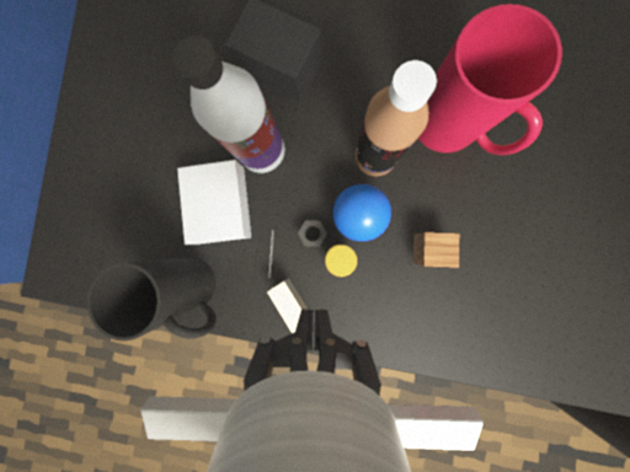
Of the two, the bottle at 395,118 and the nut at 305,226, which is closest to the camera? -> The bottle.
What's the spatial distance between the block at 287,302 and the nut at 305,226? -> 9.6 centimetres.
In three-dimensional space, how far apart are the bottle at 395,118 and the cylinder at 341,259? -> 14.5 centimetres.
